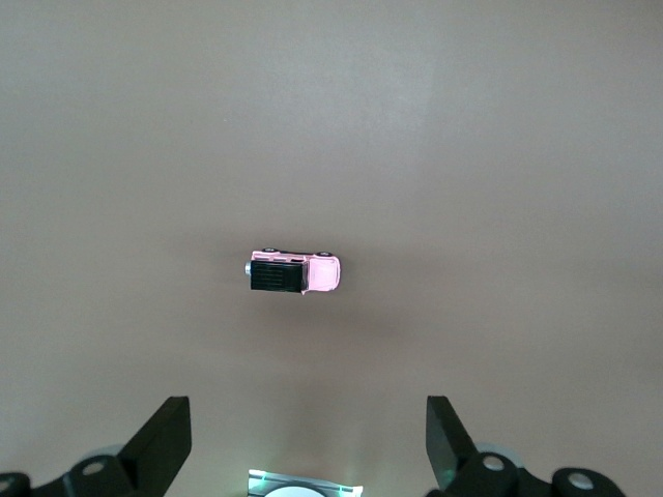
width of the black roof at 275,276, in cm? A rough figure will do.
4 cm
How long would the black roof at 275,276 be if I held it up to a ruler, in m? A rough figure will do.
0.07 m
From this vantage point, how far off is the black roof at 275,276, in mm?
547 mm
